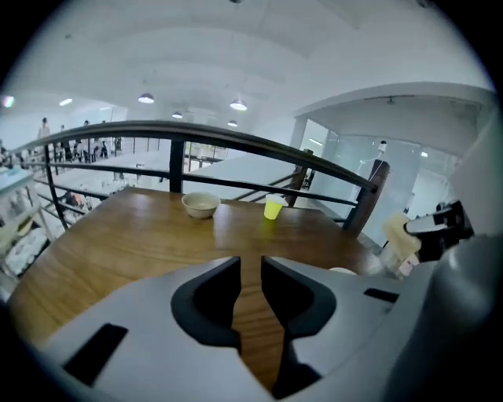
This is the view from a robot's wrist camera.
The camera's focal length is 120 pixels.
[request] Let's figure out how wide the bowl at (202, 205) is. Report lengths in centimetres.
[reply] ~11 cm
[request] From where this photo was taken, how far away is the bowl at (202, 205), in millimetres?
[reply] ~409 mm
